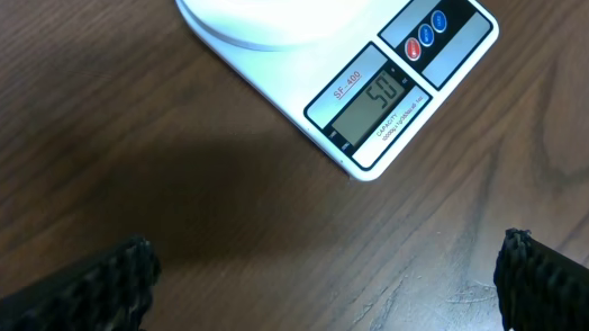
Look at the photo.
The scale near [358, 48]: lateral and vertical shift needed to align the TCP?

right by 1.9 cm; up by 1.4 cm

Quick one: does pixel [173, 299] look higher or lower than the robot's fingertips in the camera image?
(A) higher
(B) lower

B

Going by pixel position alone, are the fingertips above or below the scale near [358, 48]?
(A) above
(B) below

B

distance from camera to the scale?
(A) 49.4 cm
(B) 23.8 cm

B

